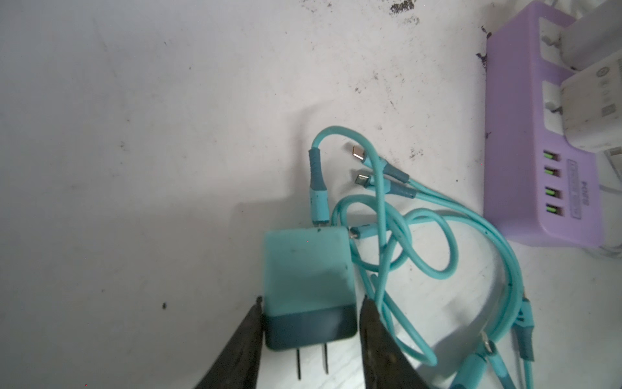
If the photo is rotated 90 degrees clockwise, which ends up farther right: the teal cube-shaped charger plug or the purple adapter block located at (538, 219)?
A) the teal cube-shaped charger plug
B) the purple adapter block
B
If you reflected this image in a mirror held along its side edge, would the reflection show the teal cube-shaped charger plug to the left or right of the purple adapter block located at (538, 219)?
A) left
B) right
B
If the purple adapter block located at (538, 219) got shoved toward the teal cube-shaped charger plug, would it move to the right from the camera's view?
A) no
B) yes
A
